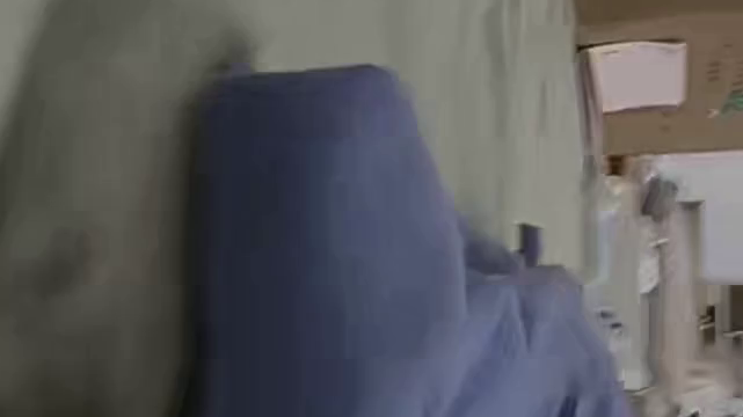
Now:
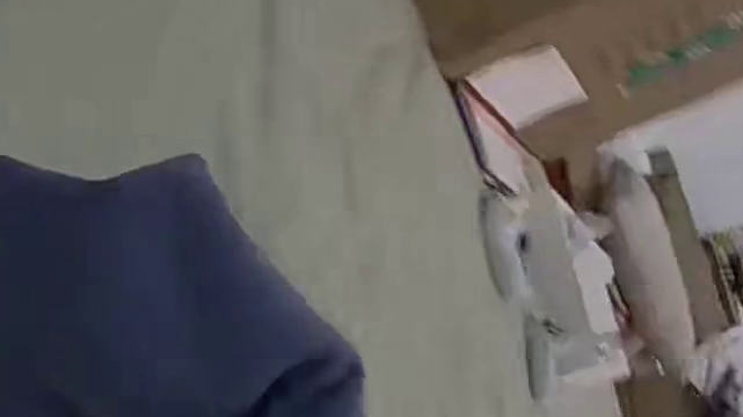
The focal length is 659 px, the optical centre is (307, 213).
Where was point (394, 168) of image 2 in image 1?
[556, 110]
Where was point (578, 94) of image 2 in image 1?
[676, 100]
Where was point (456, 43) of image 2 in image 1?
[596, 9]
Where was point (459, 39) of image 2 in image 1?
[600, 6]
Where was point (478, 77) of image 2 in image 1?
[603, 50]
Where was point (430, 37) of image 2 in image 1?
out of view
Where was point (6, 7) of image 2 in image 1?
out of view
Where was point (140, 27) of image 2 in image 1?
out of view
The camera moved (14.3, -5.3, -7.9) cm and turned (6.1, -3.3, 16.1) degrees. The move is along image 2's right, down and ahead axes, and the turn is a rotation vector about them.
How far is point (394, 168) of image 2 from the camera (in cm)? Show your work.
Same point in image 1: (556, 110)
Lens distortion: too large to triangulate
Depth by eye ≈ 63.5 cm
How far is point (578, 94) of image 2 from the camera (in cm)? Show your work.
Same point in image 1: (676, 100)
Lens distortion: too large to triangulate
Depth by eye ≈ 102.5 cm
